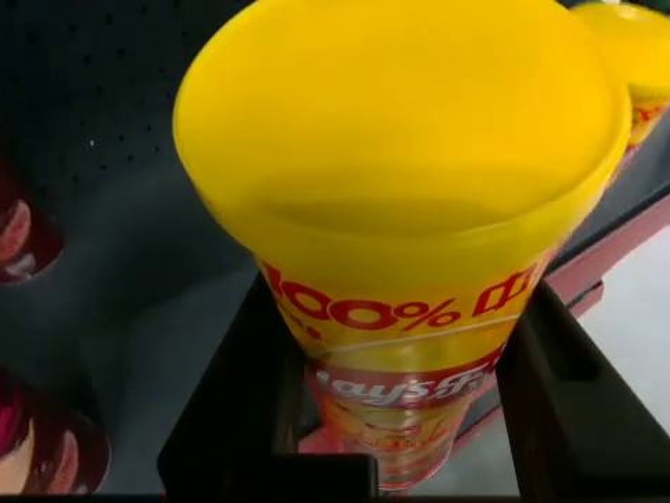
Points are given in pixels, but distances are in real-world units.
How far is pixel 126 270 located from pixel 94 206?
0.264 ft

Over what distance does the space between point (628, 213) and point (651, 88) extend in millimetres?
246

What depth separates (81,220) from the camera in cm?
39.8

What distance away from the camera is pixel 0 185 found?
12.39 inches

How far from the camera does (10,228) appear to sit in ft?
1.071

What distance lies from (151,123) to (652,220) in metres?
0.484

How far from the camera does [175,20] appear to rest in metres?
0.373

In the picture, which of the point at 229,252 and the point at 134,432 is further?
the point at 229,252

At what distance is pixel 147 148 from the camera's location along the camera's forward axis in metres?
0.430

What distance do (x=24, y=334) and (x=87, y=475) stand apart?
0.417ft

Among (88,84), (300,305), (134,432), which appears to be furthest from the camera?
(88,84)

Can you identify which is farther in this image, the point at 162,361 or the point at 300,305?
the point at 162,361

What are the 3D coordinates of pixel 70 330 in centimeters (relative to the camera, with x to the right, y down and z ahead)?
(-18.9, 5.7, 33.6)

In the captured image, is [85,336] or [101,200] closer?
[85,336]

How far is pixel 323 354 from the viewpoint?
8.3cm

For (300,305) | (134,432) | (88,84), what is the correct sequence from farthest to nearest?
1. (88,84)
2. (134,432)
3. (300,305)

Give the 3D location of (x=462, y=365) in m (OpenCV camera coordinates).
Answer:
(0.024, 0.021, 0.082)

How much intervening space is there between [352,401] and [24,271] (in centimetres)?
35.0

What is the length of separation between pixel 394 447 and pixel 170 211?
0.342 m

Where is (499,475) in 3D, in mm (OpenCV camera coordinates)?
(447, 607, 1184)

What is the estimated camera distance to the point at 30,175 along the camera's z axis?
1.268ft

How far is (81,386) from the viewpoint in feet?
1.026

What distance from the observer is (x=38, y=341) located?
330 millimetres
